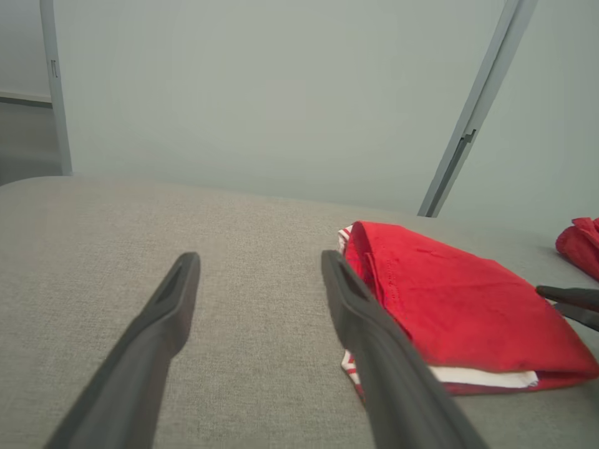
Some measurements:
Work out whether the spot at pixel <88, 227> or the spot at pixel <323, 108> is the more distant one. Reply in plain English. I think the spot at pixel <323, 108>.
I'd like the distance from the camera to the spot at pixel <298, 385>. Reply in plain English. About 0.216 m from the camera.
Depth to the spot at pixel <390, 149>, please. Reply in plain English. Maybe 0.826 m.
depth from camera for the spot at pixel <220, 196>
Reply in plain English. It's 0.472 m away.
How far from the camera would you say the spot at pixel <246, 338> is? Reply in plain English. Around 0.237 m.
